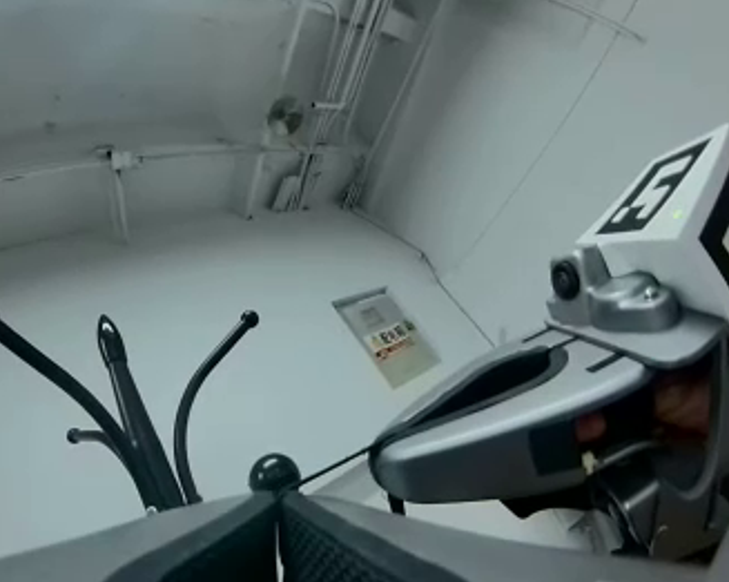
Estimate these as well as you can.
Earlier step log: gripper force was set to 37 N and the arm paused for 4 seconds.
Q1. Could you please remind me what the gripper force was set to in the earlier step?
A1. It was set to 37 N.

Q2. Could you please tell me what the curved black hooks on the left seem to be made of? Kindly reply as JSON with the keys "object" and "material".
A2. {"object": "curved black hooks", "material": "metal, possibly painted"}

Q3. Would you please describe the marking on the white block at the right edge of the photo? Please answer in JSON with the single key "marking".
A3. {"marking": "black and white square pattern, like a fiducial marker"}

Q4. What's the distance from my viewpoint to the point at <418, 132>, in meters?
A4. Approx. 2.244 m

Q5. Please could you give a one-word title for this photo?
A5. Grippers

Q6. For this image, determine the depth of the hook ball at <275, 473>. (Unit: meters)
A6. Approx. 0.128 m

